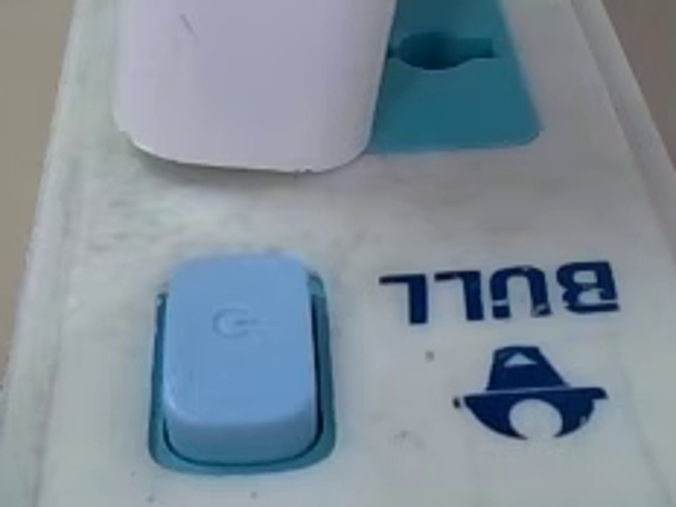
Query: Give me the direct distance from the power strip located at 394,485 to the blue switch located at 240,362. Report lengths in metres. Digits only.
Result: 0.013
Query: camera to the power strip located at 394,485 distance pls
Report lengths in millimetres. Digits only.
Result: 75
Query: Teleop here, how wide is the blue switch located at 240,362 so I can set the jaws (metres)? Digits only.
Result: 0.010
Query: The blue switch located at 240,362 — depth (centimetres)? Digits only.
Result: 7.9
